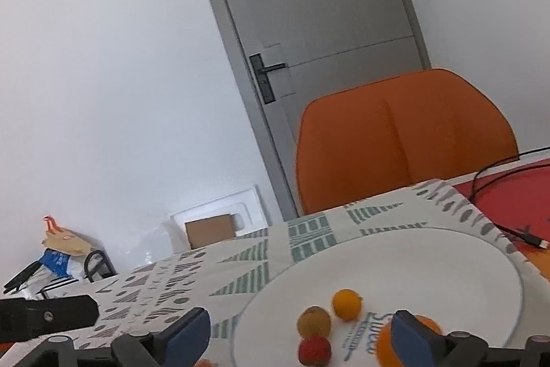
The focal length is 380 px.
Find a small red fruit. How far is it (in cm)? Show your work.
Pixel: (313, 350)
Edges: (298, 351), (331, 351)
Size in pixels = 331 - 298 = 33 px
Physical size ~ 2.2 cm
Depth = focal length * physical size / size in pixels = 380 * 2.2 / 33 = 25.3 cm
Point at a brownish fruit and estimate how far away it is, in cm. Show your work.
Pixel: (313, 323)
Edges: (297, 322), (330, 322)
Size in pixels = 330 - 297 = 33 px
Physical size ~ 2.5 cm
Depth = focal length * physical size / size in pixels = 380 * 2.5 / 33 = 28.8 cm
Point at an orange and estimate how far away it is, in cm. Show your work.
Pixel: (347, 304)
Edges: (347, 289), (347, 321)
Size in pixels = 321 - 289 = 32 px
Physical size ~ 2.5 cm
Depth = focal length * physical size / size in pixels = 380 * 2.5 / 32 = 29.7 cm
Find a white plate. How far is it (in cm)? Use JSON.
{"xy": [450, 277], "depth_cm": 27.4}
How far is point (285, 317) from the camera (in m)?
0.296
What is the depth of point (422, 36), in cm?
150.6
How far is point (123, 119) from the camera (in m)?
1.632
